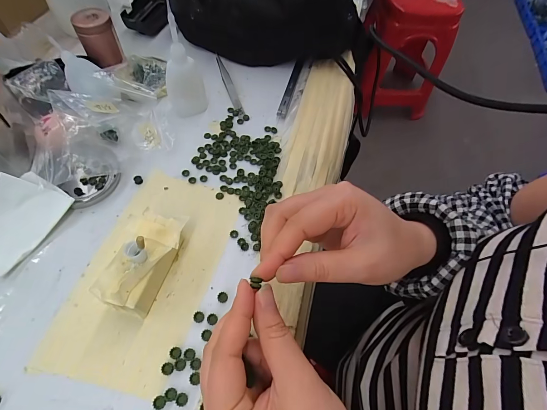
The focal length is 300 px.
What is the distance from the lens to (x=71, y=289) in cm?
25.1

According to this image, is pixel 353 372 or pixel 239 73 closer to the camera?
pixel 353 372

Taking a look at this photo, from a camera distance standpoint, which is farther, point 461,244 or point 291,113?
point 291,113

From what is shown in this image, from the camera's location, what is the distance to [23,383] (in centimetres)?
21.3

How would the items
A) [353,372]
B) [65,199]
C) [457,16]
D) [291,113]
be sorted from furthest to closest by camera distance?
[457,16], [291,113], [353,372], [65,199]

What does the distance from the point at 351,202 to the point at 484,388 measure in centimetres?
12.2

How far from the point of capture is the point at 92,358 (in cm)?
22.5

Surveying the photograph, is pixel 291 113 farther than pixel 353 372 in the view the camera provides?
Yes

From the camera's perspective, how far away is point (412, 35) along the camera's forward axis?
1.26 meters

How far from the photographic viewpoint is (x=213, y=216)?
0.30m

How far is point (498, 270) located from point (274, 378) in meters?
0.16

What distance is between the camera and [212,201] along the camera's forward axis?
1.012ft

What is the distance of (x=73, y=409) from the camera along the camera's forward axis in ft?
0.68

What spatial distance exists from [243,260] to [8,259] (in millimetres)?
210

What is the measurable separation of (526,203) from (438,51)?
1.31m

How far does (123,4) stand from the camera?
479 millimetres

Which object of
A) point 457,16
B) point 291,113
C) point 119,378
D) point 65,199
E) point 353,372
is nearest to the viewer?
point 119,378

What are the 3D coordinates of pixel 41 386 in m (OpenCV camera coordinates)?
(-0.175, 0.136, 0.213)

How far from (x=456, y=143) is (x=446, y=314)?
1605mm

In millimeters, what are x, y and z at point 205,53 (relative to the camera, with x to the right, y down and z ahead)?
(-102, -224, 442)

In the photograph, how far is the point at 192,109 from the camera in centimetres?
36.5

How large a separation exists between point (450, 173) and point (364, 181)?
0.46 metres

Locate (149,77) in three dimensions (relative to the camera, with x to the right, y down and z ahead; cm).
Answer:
(-16.1, -16.4, 38.1)
